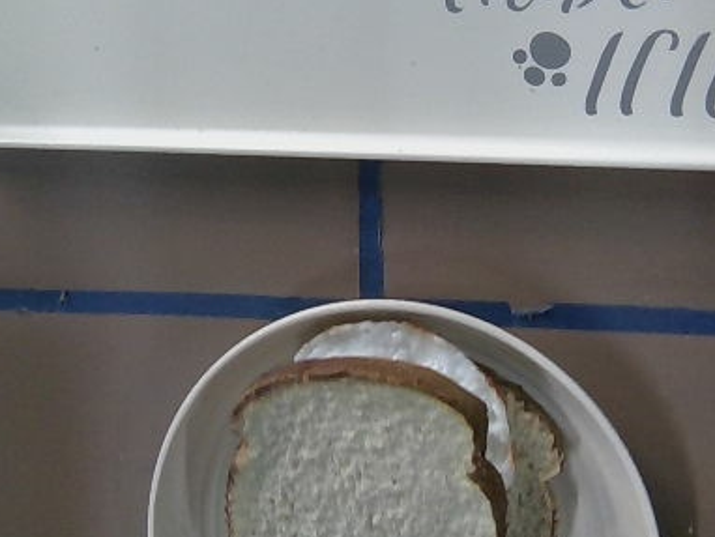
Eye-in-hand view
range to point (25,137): 37.1cm
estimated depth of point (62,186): 37.7cm
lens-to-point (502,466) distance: 31.3cm
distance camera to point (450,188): 32.8cm
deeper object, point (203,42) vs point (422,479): point (203,42)
